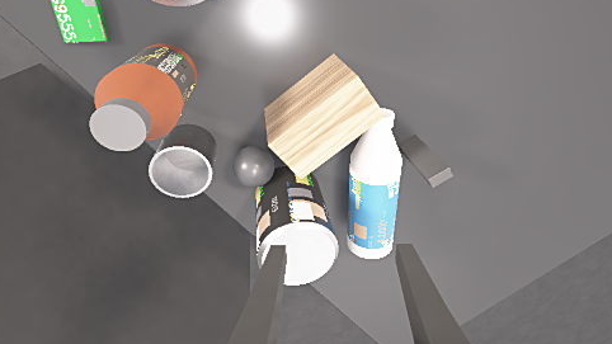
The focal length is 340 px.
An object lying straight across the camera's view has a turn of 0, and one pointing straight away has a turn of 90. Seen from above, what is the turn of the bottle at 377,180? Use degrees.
89
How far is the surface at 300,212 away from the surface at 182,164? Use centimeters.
14.2
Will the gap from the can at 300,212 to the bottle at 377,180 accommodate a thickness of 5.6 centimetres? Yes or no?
no
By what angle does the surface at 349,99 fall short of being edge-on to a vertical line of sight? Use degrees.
90
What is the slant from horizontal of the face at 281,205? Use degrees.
90
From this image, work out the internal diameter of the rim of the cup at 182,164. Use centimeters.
4.8
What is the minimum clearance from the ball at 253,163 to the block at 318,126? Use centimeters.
2.4
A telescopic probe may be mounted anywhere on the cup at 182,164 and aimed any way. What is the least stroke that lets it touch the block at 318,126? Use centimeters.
6.1
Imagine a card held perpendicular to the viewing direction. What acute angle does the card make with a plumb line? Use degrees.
59
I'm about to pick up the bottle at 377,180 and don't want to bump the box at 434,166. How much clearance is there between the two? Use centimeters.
0.7
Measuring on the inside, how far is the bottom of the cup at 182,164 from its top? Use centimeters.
4.7
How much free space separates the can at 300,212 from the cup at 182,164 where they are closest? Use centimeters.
5.5
